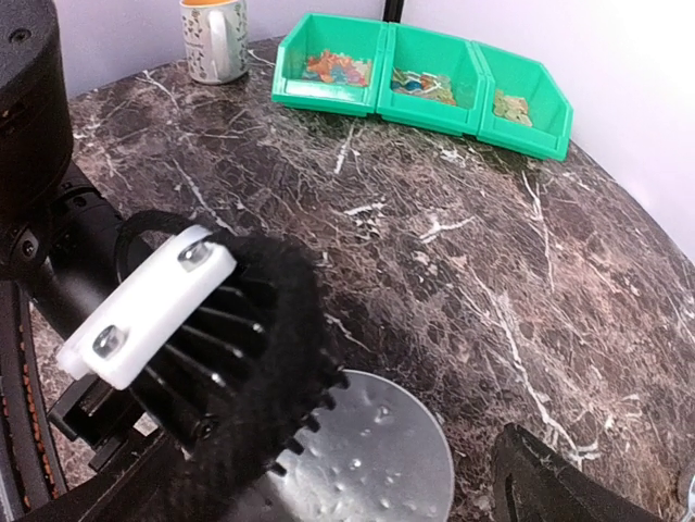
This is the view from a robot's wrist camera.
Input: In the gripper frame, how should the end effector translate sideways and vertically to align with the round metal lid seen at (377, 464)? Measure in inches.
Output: 0.5 inches to the right, 1.0 inches down
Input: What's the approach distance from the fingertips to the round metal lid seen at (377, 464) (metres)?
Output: 0.011 metres
